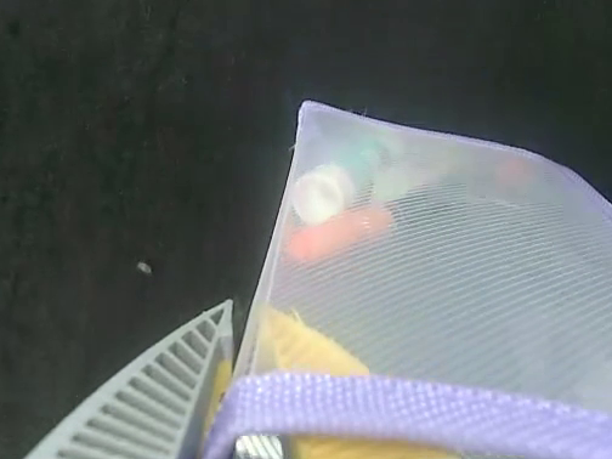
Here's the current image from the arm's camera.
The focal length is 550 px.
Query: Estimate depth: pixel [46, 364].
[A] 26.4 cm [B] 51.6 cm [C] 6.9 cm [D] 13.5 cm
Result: [A] 26.4 cm
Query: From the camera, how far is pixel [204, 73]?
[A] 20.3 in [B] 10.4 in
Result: [B] 10.4 in
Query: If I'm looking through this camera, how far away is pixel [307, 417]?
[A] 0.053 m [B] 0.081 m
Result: [B] 0.081 m
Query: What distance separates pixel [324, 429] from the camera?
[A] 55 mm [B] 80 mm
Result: [B] 80 mm
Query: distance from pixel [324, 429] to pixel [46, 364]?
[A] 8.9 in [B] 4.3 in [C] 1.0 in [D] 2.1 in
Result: [A] 8.9 in
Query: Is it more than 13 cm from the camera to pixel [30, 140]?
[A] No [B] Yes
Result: [B] Yes
